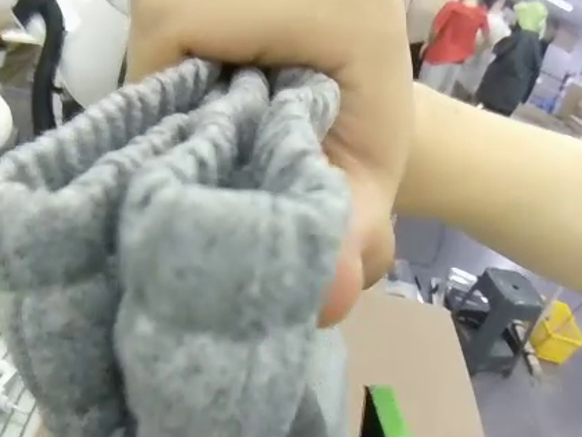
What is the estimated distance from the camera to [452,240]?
320.2cm

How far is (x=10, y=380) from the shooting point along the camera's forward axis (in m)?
0.653

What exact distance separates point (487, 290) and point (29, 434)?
1.903m

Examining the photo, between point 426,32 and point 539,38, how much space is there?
3.069 ft

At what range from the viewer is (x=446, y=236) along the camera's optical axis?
3232 mm

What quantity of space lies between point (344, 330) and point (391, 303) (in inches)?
5.59

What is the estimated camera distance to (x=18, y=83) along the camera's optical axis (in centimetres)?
264.3

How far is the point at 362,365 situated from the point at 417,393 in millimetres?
95

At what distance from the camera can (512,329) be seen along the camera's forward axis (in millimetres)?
2244

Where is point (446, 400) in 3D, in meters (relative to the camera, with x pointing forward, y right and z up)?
(0.697, 0.239, -0.269)

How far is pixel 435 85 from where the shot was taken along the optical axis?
3750 millimetres

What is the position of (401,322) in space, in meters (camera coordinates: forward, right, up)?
(0.836, 0.191, -0.176)

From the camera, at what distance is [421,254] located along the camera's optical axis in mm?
2912

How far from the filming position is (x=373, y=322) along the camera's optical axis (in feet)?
2.695

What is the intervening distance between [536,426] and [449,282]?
0.854 metres

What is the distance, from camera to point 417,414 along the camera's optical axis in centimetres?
66.2

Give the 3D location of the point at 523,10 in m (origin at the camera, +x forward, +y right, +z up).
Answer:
(3.474, 1.846, 1.685)
